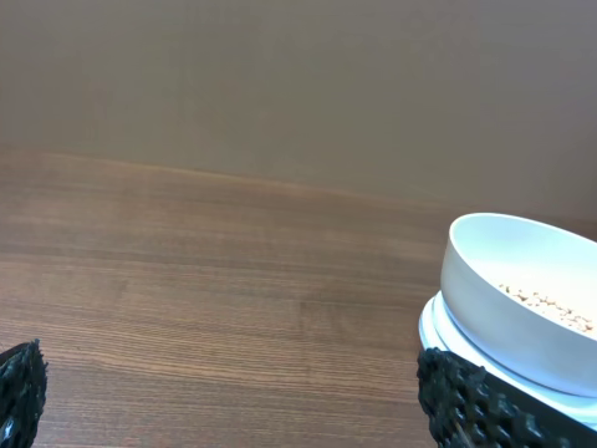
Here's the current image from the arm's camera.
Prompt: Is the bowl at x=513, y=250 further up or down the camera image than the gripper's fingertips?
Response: up

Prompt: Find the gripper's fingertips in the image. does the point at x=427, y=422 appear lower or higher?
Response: lower

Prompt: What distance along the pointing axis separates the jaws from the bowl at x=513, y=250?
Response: 25.4 centimetres

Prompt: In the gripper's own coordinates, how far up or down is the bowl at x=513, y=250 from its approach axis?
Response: 11.3 centimetres down

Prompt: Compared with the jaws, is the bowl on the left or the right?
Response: right

